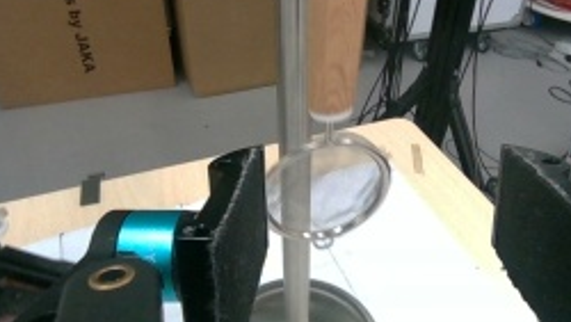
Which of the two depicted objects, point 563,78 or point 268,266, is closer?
point 268,266

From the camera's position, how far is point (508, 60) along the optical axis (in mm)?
2285

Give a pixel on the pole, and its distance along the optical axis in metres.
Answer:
(295, 122), 0.261 metres

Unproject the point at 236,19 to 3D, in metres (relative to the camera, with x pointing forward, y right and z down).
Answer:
(1.827, -0.173, -0.513)

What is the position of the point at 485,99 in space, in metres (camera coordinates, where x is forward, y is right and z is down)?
(2.025, 0.844, -0.260)

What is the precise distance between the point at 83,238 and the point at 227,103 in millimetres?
1423

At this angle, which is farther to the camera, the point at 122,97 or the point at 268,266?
the point at 122,97

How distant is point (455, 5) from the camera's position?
123.9 cm

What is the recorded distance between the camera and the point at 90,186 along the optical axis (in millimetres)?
617

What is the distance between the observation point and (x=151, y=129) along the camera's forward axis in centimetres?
179.1

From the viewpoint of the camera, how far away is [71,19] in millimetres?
1729

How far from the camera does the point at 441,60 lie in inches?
52.62

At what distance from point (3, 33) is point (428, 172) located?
5.188 ft

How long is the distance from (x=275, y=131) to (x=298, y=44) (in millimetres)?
1554

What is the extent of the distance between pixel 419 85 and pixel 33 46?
128.6 centimetres

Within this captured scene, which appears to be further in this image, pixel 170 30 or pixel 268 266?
pixel 170 30

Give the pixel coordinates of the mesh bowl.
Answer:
[327, 192]

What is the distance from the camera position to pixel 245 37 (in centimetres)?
188.6

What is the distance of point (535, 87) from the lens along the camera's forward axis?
208.9 centimetres
